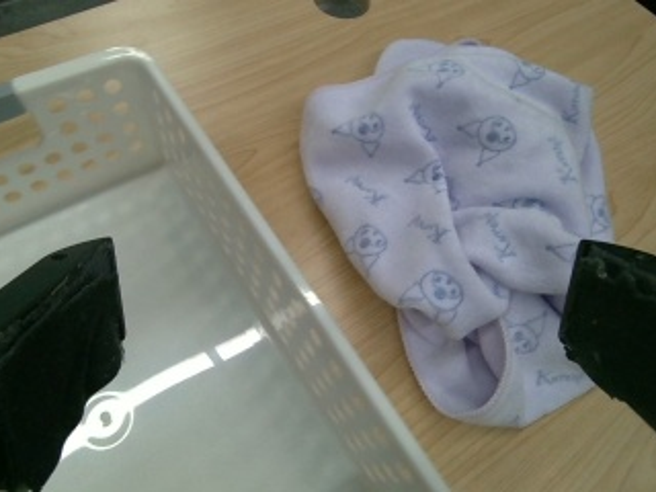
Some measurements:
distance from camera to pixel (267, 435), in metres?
approx. 0.228 m
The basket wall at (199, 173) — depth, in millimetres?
approx. 226 mm
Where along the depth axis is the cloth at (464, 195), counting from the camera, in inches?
approx. 10.0 in
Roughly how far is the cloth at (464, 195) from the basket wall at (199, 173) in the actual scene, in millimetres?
approx. 145 mm
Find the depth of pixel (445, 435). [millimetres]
approx. 243 mm
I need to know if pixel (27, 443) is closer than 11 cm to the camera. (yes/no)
yes
